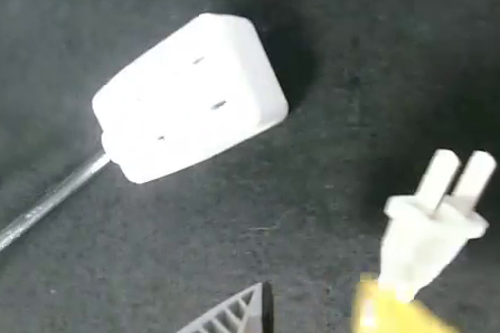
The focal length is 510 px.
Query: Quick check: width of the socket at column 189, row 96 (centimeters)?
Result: 3.3 centimeters
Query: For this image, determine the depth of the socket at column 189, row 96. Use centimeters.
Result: 13.9 centimeters
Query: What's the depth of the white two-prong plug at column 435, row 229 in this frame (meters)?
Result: 0.129 meters
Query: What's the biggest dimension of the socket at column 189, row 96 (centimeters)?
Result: 5.7 centimeters
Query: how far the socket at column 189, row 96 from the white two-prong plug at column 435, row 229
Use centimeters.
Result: 7.5 centimeters
